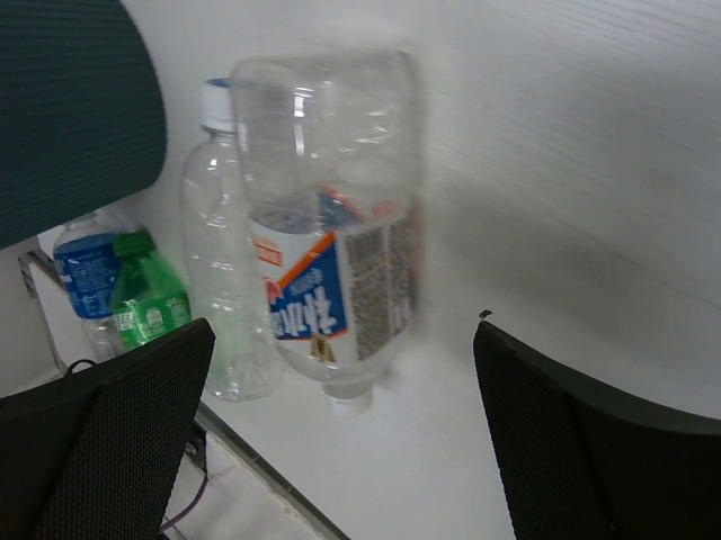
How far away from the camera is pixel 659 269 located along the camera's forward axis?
171 millimetres

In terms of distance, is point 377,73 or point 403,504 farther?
point 403,504

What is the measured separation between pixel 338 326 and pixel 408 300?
49mm

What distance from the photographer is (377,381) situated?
30.1cm

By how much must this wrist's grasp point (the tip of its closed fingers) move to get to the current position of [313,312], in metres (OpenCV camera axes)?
(-0.016, 0.000, 0.058)

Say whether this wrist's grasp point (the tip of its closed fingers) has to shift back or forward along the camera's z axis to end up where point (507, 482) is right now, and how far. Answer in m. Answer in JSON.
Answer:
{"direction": "back", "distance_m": 0.034}

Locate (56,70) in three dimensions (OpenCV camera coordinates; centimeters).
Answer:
(-17.5, -11.9, 25.1)

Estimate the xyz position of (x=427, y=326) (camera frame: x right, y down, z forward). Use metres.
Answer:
(0.038, 0.029, 0.254)

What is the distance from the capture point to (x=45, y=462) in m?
0.072

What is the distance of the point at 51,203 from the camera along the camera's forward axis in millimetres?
280

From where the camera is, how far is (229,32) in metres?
0.244

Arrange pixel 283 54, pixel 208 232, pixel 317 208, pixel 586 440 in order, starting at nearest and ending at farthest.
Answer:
pixel 586 440
pixel 317 208
pixel 283 54
pixel 208 232

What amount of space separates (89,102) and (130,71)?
36mm

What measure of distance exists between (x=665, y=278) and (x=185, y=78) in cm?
28.7

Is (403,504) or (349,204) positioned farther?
(403,504)

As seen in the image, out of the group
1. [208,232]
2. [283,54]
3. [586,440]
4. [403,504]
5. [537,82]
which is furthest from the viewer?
[403,504]

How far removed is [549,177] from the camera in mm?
180

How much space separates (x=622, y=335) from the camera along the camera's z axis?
0.191 m

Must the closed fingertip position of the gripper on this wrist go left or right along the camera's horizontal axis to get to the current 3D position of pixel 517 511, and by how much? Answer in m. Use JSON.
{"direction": "right", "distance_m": 0.045}

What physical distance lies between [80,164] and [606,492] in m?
0.321

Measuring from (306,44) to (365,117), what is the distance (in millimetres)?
47

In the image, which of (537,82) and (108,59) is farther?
(108,59)

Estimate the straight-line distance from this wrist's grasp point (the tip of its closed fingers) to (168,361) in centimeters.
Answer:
5.6

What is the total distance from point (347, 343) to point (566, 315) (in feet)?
0.335

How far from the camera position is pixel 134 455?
0.099 metres

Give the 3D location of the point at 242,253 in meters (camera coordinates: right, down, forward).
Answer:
(-0.074, -0.014, 0.276)

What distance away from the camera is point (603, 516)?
0.070 m
